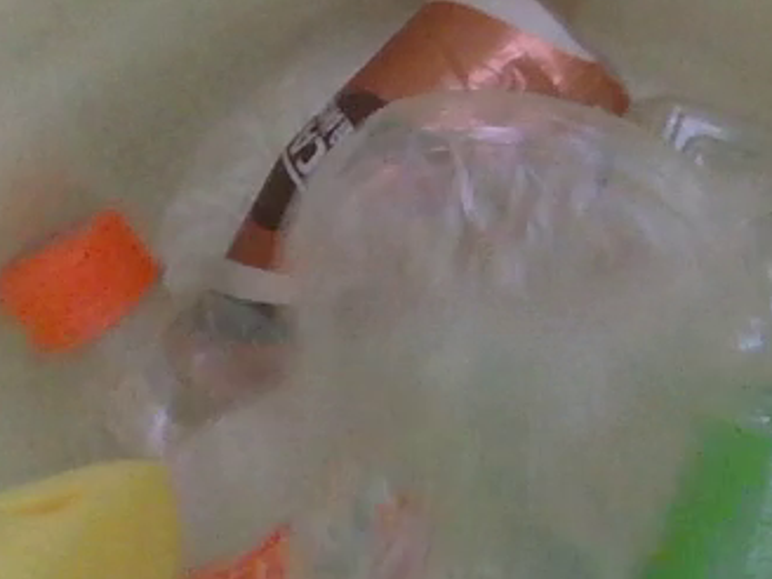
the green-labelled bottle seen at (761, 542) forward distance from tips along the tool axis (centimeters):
5.2
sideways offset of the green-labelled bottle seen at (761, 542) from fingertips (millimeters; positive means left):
-47
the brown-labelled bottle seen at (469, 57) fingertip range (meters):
0.131
